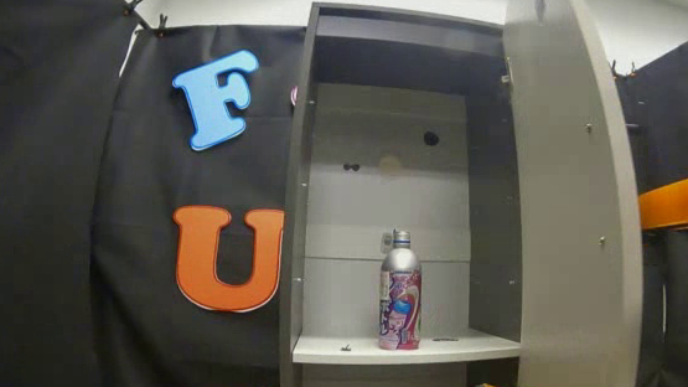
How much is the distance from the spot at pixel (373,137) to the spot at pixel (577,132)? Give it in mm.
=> approx. 523 millimetres
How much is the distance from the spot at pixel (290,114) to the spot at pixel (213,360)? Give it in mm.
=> approx. 773 millimetres
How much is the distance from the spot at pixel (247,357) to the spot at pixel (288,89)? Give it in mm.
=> approx. 841 millimetres
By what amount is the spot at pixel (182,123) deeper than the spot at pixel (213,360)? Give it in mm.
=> approx. 209 millimetres
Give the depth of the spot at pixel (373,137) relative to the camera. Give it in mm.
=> approx. 860 millimetres
